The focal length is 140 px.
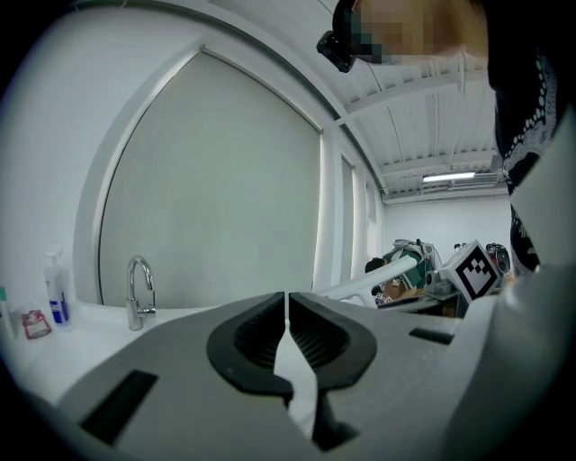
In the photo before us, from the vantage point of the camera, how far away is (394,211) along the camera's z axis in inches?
131.28

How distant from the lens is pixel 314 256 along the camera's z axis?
4.489 feet

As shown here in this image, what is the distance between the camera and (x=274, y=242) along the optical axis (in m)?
1.013

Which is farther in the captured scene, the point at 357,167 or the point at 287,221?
the point at 357,167

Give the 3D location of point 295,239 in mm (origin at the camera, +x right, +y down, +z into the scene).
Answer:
(64, 98, 1178)

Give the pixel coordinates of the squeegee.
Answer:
[373,280]

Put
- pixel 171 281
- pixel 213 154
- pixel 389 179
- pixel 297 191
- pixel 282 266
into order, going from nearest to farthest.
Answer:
pixel 171 281, pixel 213 154, pixel 282 266, pixel 297 191, pixel 389 179

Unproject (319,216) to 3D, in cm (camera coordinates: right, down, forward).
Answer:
(33.9, -13.0, 142.7)

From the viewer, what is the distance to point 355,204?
7.332 ft

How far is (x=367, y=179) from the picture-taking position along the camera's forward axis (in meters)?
2.524

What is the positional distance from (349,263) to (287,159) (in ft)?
5.751

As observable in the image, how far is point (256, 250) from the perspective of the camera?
2.956ft

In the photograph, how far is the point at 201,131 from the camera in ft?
2.067

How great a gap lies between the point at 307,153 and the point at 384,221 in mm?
3394

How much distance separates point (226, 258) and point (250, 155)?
72.2 cm

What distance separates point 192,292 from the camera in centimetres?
59.6

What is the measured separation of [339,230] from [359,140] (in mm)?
1621

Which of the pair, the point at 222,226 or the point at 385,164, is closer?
the point at 222,226
